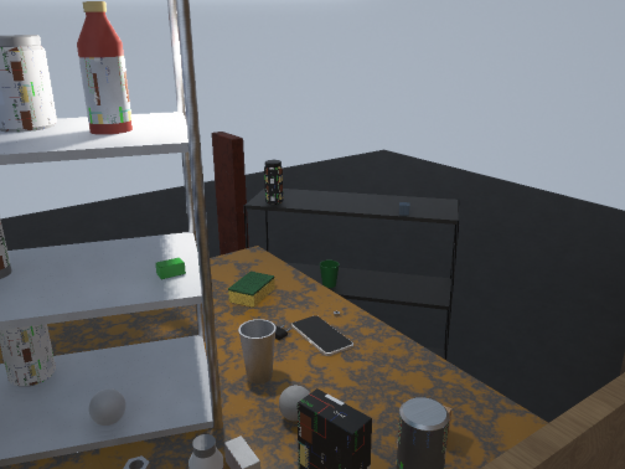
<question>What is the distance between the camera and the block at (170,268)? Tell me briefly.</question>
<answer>Around 864 millimetres.</answer>
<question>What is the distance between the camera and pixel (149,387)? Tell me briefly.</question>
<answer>Around 975 millimetres.</answer>
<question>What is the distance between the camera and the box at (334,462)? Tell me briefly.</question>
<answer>Around 672 millimetres.</answer>
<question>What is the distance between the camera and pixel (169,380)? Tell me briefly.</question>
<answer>Around 995 millimetres.</answer>
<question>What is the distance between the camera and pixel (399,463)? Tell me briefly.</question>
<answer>Around 768 millimetres.</answer>
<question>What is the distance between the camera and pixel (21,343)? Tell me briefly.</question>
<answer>Around 942 millimetres.</answer>
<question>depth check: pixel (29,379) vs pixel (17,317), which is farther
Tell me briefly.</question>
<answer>Pixel (29,379).</answer>
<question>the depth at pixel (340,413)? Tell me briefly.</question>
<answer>About 668 millimetres from the camera.</answer>
